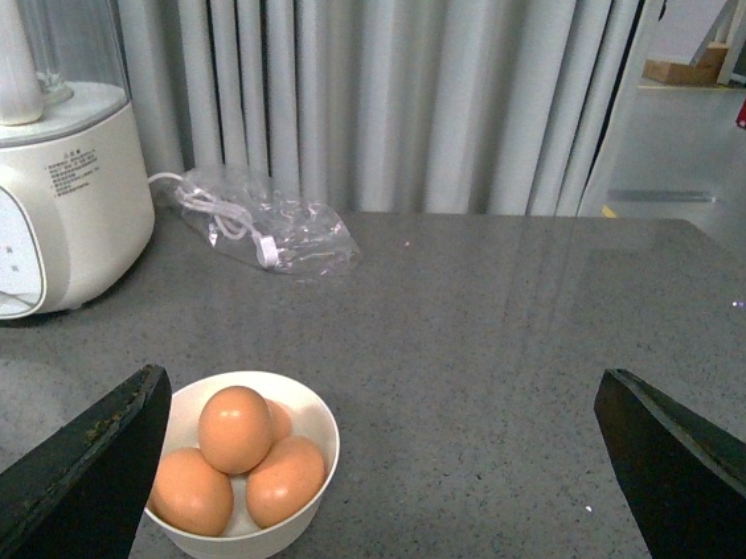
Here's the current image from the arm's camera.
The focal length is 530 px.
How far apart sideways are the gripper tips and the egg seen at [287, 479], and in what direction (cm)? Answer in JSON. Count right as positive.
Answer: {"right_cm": -3}
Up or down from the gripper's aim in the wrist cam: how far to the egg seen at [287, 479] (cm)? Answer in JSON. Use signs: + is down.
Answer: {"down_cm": 18}
